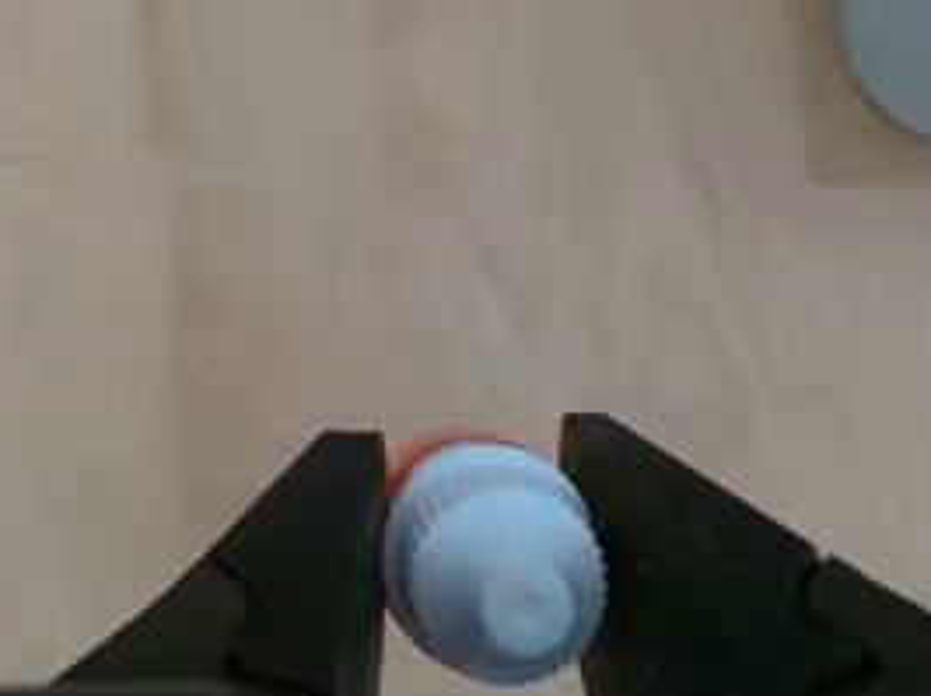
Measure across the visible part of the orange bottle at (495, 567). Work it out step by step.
Physical span ≈ 1.9 cm
Edges: (495, 442), (495, 683)
Span in pixels = 683 - 442 = 241 px
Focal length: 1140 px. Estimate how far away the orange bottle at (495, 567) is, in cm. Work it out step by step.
Depth = focal length * physical span / span in pixels = 1140 * 1.9 / 241 = 9.0 cm
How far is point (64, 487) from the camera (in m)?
0.237
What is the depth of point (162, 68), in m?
0.247
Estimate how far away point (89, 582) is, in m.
0.236
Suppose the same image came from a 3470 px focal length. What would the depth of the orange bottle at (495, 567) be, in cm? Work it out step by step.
Depth = focal length * physical span / span in pixels = 3470 * 1.9 / 241 = 27.4 cm
